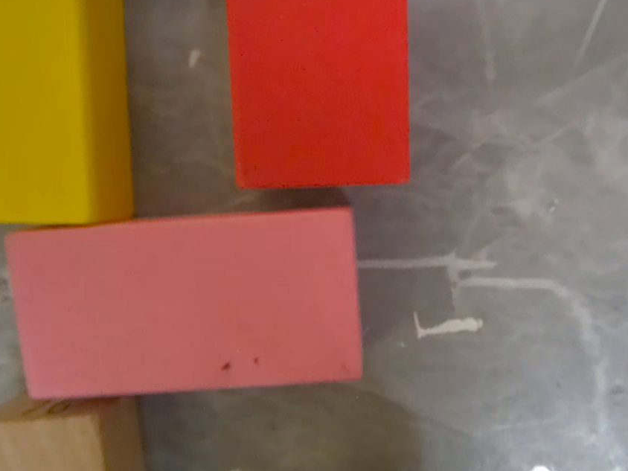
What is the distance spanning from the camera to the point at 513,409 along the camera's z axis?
9.9 centimetres

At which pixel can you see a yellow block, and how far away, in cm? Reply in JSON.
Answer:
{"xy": [9, 26], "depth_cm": 8.8}

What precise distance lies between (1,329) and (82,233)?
37 mm

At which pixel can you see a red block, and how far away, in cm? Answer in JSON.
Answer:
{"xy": [314, 0], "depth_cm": 8.2}

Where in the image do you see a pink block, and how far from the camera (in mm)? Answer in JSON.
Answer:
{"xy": [184, 301], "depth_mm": 89}

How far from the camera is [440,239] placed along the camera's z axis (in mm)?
98

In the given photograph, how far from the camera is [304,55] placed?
83 mm

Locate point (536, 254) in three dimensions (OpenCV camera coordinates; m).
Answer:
(0.045, 0.003, 0.096)

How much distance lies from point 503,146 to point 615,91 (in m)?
0.02

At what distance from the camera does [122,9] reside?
0.10 metres

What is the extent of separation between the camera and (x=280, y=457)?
0.11 metres

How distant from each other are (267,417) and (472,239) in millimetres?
55

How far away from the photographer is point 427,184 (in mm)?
97

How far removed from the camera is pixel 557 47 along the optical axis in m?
0.09

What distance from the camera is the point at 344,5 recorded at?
0.08 m

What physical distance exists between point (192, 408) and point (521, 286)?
0.07 metres

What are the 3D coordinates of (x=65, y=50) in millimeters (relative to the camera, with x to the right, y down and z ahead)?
(-40, -28, 87)
